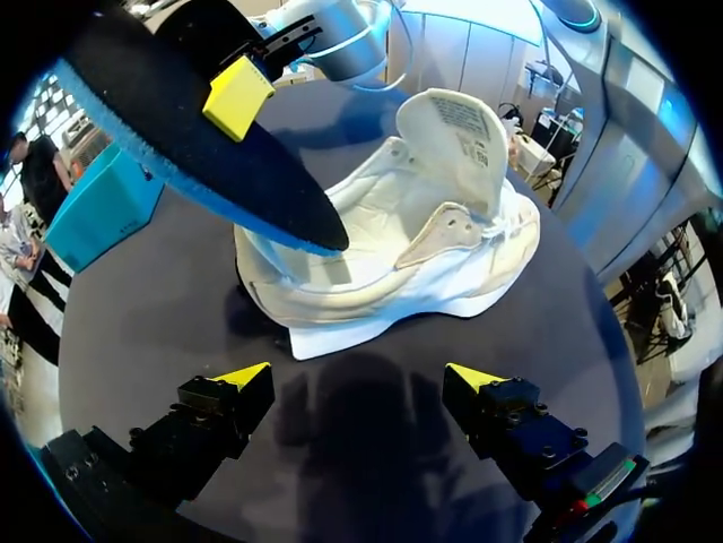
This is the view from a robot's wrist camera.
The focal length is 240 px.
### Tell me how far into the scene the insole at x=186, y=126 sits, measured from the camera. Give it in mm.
~45 millimetres

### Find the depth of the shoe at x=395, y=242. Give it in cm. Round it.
~20 centimetres

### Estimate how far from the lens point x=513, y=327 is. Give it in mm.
~194 millimetres

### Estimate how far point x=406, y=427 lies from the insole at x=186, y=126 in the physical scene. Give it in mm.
~213 millimetres

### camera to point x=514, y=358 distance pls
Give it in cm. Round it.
~18 centimetres

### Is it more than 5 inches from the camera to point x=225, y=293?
yes

